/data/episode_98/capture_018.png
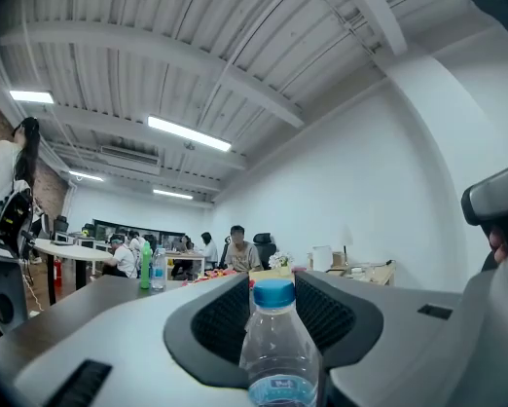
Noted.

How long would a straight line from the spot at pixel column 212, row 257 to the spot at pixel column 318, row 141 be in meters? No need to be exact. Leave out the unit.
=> 3.2
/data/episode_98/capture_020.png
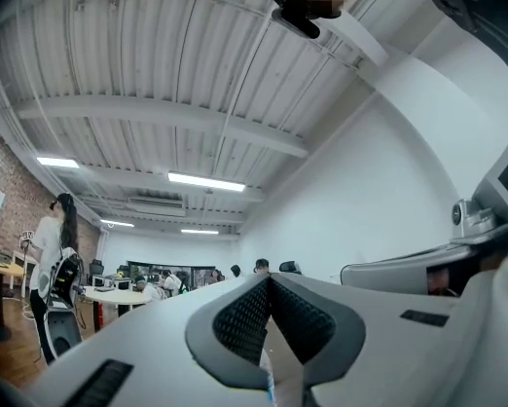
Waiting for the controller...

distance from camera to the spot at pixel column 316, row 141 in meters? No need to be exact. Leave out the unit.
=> 2.1
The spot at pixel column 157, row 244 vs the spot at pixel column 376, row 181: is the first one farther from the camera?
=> yes
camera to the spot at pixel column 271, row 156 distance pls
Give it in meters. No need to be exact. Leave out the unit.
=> 2.8
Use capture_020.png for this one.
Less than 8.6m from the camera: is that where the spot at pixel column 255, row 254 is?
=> yes
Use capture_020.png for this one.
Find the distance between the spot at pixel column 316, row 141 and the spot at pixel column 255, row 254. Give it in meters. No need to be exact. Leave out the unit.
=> 3.4
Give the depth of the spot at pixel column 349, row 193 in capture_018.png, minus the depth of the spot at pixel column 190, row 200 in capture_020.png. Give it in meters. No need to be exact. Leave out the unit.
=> -2.7
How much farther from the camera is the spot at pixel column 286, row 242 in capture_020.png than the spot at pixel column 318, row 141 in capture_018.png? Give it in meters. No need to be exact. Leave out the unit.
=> 0.9
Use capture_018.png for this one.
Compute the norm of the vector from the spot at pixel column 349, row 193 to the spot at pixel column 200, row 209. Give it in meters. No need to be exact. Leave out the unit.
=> 5.3
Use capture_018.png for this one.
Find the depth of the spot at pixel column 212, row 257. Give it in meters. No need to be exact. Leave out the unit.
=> 3.2
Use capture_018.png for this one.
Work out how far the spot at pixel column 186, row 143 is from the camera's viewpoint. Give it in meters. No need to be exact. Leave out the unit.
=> 2.2
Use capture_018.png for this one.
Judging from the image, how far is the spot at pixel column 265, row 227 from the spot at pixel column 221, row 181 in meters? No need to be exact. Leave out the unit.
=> 2.9
